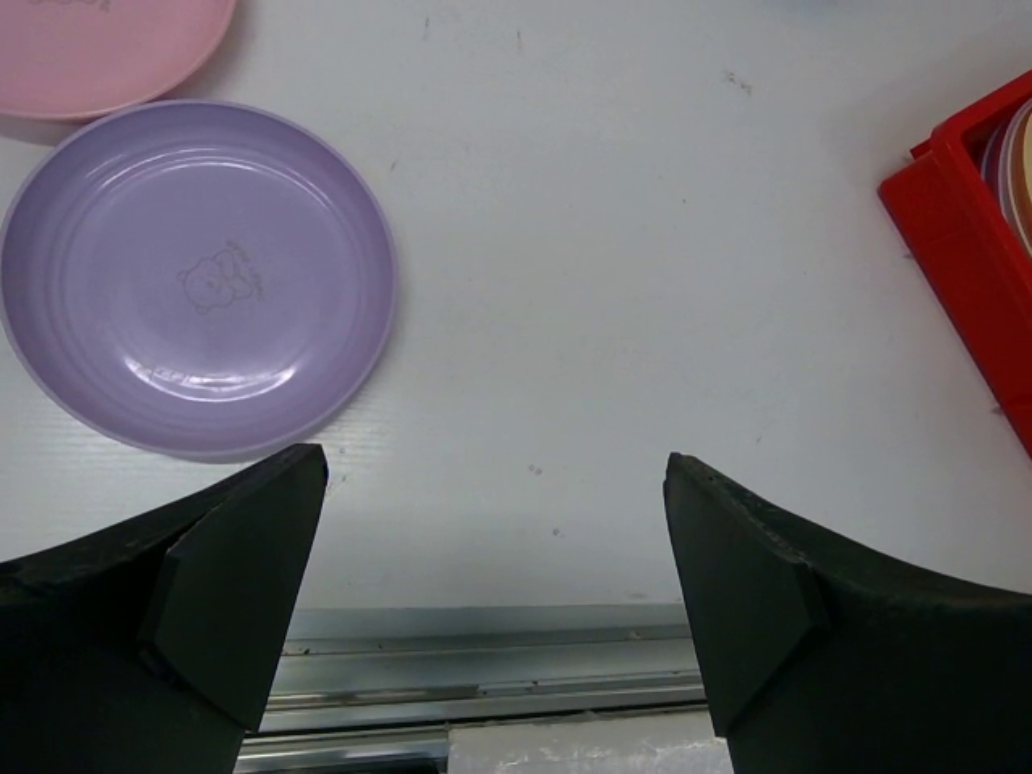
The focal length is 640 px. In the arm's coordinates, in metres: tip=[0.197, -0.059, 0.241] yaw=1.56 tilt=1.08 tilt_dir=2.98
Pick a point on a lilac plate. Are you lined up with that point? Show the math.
Lilac plate: pixel (199, 270)
Spot straight below the gripper: (396, 486)
Error right in the picture ~ -0.115 m
Error up in the picture ~ 0.118 m
Picture right, in the arm's axes = (cos(yaw), sin(yaw)) = (cos(1.56), sin(1.56)) = (0.011, 1.000)
Picture up, in the arm's axes = (-sin(yaw), cos(yaw)) = (-1.000, 0.011)
Move = error right * picture right + error up * picture up = -0.115 * (0.011, 1.000) + 0.118 * (-1.000, 0.011) = (-0.119, -0.114) m
New position = tip + move = (0.197, -0.059) + (-0.119, -0.114) = (0.078, -0.173) m
Distance to move = sqrt((-0.119)**2 + (-0.114)**2) = 0.165 m
Lined up (within 0.02 m)? 0.165 >= 0.02, so no
